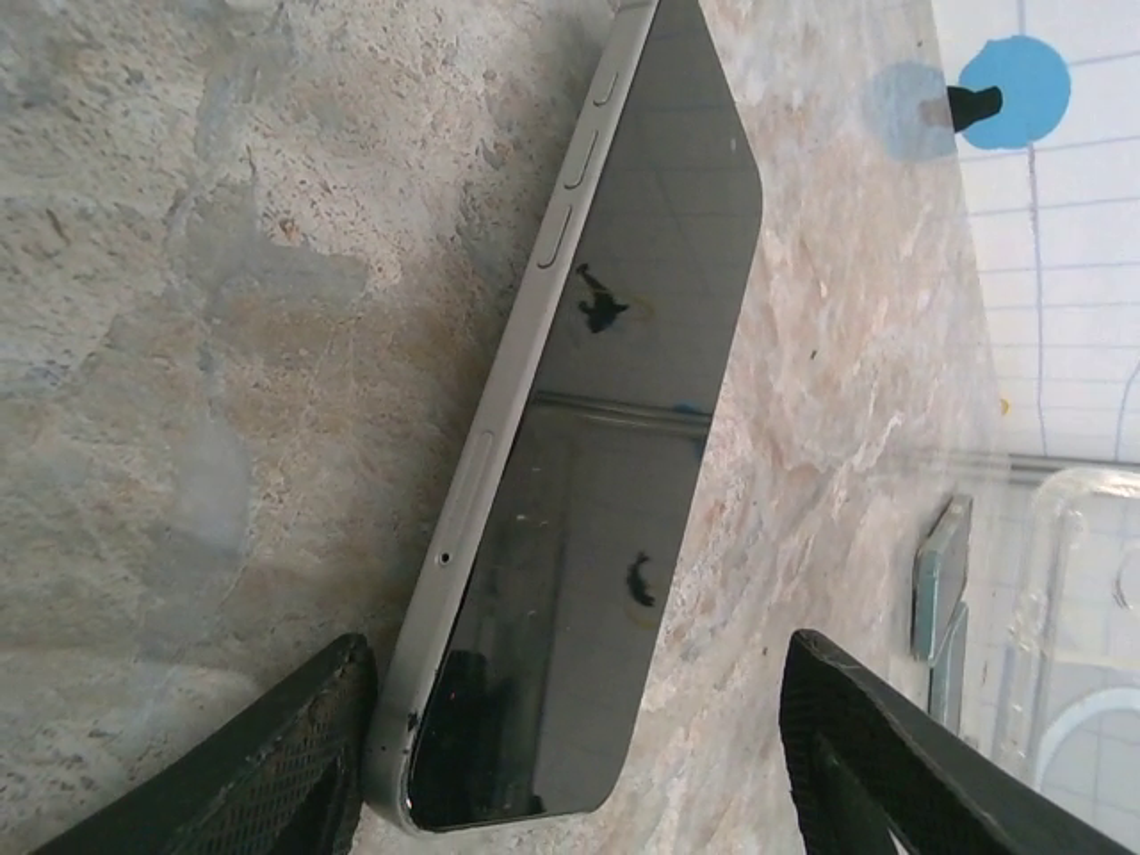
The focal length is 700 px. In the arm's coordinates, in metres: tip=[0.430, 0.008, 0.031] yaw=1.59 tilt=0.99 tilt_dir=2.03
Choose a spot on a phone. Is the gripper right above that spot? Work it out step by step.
Phone: pixel (606, 446)
Where the gripper would land: (497, 645)
Offset right in the image ≈ 0.029 m
Offset up in the image ≈ 0.026 m
Image right, in the arm's axes = (cos(yaw), sin(yaw)) = (cos(1.59), sin(1.59)) = (-0.019, 1.000)
Image up, in the arm's axes = (-sin(yaw), cos(yaw)) = (-1.000, -0.019)
Move = offset right · image right + offset up · image up = 0.029 · (-0.019, 1.000) + 0.026 · (-1.000, -0.019) = (-0.027, 0.029) m
Target = tip + move = (0.430, 0.008) + (-0.027, 0.029) = (0.403, 0.037) m
Length of the move = √((-0.027)² + 0.029²) = 0.040 m
Lined up (within 0.02 m)? 0.040 ≥ 0.02, so no
